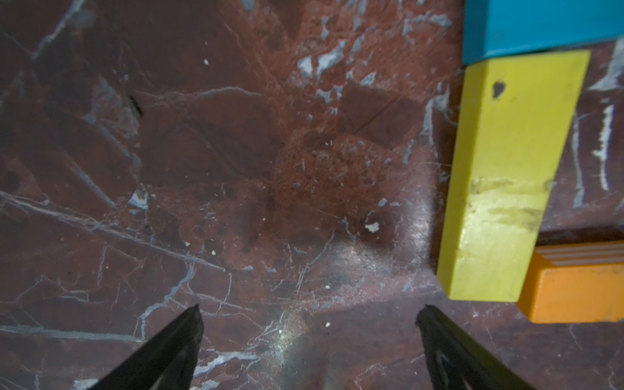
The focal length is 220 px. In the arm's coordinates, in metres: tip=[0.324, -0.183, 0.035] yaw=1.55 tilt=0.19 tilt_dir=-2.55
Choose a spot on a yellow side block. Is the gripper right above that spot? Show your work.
Yellow side block: at (521, 91)
Where the gripper would land: (316, 277)
Offset right in the picture ≈ 0.068 m
Offset up in the picture ≈ 0.084 m
Picture right, in the arm's axes = (cos(yaw), sin(yaw)) = (cos(1.55), sin(1.55)) = (0.021, 1.000)
Picture up, in the arm's axes = (-sin(yaw), cos(yaw)) = (-1.000, 0.021)
Move = offset right × picture right + offset up × picture up = 0.068 × (0.021, 1.000) + 0.084 × (-1.000, 0.021) = (-0.083, 0.070) m
Target = tip + move = (0.324, -0.183) + (-0.083, 0.070) = (0.241, -0.113) m
Distance to move = √((-0.083)² + 0.070²) = 0.109 m
Lined up (within 0.02 m)? 0.109 ≥ 0.02, so no
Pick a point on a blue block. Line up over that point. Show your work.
Blue block: at (508, 27)
Where the gripper would land: (316, 277)
Offset right in the picture ≈ 0.060 m
Offset up in the picture ≈ 0.101 m
Picture right, in the arm's axes = (cos(yaw), sin(yaw)) = (cos(1.55), sin(1.55)) = (0.021, 1.000)
Picture up, in the arm's axes = (-sin(yaw), cos(yaw)) = (-1.000, 0.021)
Move = offset right × picture right + offset up × picture up = 0.060 × (0.021, 1.000) + 0.101 × (-1.000, 0.021) = (-0.100, 0.062) m
Target = tip + move = (0.324, -0.183) + (-0.100, 0.062) = (0.224, -0.121) m
Distance to move = √((-0.100)² + 0.062²) = 0.118 m
Lined up to begin with (within 0.02 m)? 0.118 ≥ 0.02, so no
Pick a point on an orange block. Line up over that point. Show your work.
Orange block: at (566, 298)
Where the gripper would land: (316, 277)
Offset right in the picture ≈ 0.107 m
Offset up in the picture ≈ 0.010 m (as if seen from straight overhead; perspective puts the point's pixel below the landing spot)
Picture right, in the arm's axes = (cos(yaw), sin(yaw)) = (cos(1.55), sin(1.55)) = (0.021, 1.000)
Picture up, in the arm's axes = (-sin(yaw), cos(yaw)) = (-1.000, 0.021)
Move = offset right × picture right + offset up × picture up = 0.107 × (0.021, 1.000) + 0.010 × (-1.000, 0.021) = (-0.008, 0.107) m
Target = tip + move = (0.324, -0.183) + (-0.008, 0.107) = (0.316, -0.076) m
Distance to move = √((-0.008)² + 0.107²) = 0.107 m
Lined up to begin with (within 0.02 m)? 0.107 ≥ 0.02, so no
